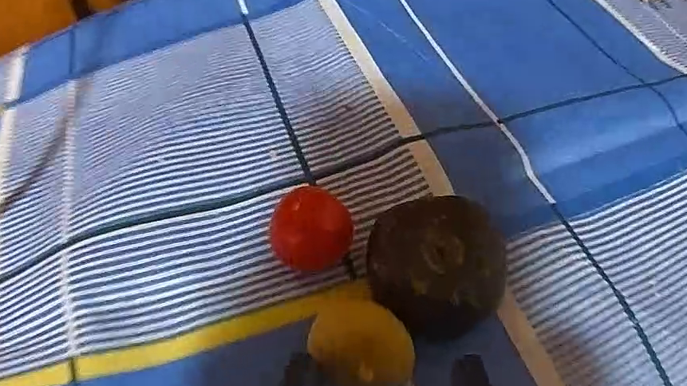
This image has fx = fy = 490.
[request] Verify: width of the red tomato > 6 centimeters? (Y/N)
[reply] N
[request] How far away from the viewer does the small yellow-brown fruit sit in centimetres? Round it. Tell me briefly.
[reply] Around 12 centimeters.
